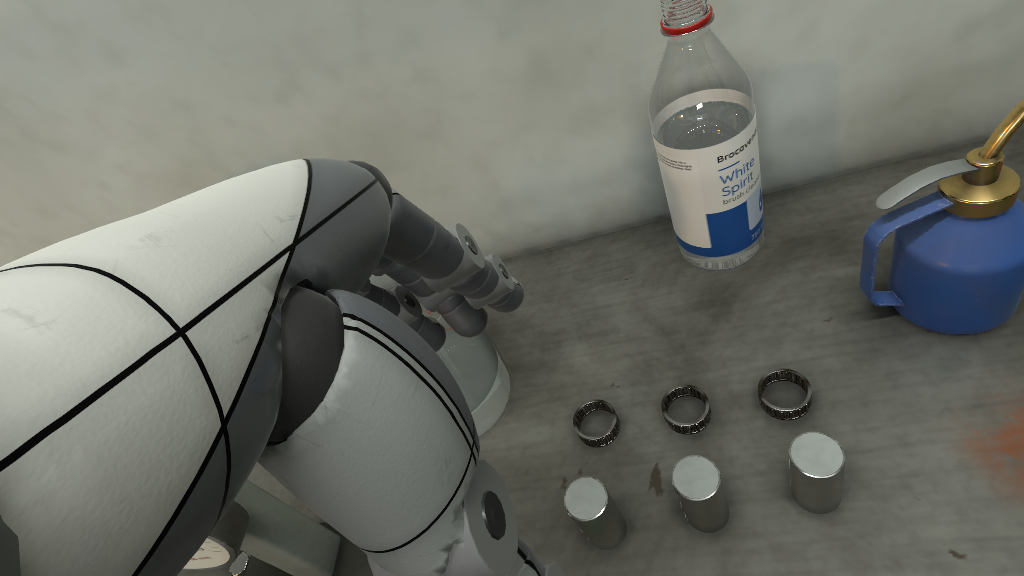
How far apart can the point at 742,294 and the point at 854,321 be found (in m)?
0.086

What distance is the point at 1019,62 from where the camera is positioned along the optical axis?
1.515ft

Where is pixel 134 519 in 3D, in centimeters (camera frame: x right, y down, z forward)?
(-3.6, 2.2, 5.5)

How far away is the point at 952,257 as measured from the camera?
36.2 centimetres

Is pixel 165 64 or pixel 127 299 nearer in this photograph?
pixel 127 299

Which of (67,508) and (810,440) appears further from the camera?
(810,440)

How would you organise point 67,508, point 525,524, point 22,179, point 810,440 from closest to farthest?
point 67,508 < point 810,440 < point 525,524 < point 22,179

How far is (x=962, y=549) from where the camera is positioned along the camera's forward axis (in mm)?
326

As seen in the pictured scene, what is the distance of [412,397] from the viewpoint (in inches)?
3.52

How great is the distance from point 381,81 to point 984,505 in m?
0.520

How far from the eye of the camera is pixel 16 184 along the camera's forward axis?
1.935 feet

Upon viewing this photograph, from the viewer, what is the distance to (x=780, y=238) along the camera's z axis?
0.517 metres

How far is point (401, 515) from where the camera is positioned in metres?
0.092

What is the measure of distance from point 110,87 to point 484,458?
1.518ft

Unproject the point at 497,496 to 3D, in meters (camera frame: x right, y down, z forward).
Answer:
(-0.003, 0.042, 0.115)

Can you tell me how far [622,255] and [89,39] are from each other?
1.652ft

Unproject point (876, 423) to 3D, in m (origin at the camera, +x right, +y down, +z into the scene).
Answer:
(0.247, 0.092, 0.386)

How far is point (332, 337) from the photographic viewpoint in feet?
0.282

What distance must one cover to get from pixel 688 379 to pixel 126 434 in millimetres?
445

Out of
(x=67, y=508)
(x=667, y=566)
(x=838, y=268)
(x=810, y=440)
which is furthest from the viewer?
(x=838, y=268)

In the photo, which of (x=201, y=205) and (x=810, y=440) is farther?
(x=810, y=440)

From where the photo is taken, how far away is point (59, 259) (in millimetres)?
66

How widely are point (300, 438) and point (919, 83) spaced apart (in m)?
0.576
